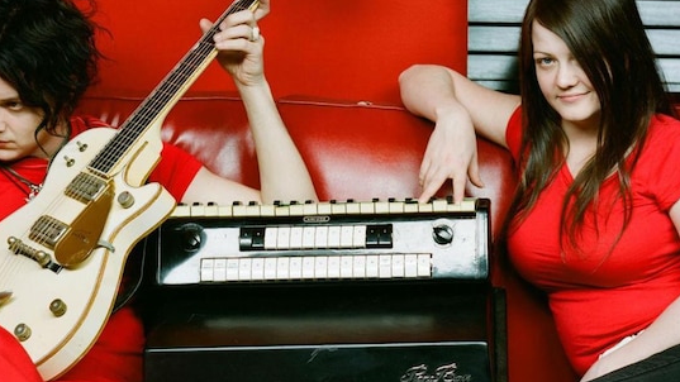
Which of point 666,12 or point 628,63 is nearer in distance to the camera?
point 628,63

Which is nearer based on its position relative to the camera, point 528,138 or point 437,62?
point 528,138

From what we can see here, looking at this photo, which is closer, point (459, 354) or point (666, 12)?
point (459, 354)

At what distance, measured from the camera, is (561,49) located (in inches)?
78.0

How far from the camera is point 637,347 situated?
1.90 m

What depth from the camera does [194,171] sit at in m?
2.21

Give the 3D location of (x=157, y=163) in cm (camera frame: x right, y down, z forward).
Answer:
(-35, -5, 209)

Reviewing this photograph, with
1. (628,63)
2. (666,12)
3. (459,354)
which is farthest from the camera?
(666,12)

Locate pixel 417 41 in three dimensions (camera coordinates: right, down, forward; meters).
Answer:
(0.19, -0.37, 2.68)

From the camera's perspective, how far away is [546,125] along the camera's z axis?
2.14m

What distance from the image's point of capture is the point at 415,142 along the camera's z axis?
7.69 feet

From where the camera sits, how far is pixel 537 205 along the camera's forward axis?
2093 millimetres

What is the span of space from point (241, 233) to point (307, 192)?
15.5 inches

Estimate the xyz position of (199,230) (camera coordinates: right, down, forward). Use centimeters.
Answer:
(-24, 7, 183)

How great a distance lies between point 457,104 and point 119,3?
0.98m

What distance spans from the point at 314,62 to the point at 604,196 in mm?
946

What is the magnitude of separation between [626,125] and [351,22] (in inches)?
35.2

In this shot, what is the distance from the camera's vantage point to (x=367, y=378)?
170 centimetres

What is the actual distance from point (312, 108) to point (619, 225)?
759 millimetres

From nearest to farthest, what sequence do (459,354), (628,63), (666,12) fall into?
1. (459,354)
2. (628,63)
3. (666,12)

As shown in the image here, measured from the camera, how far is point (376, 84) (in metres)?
2.70

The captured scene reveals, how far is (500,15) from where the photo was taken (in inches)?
101

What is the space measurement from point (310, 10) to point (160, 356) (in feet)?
3.98
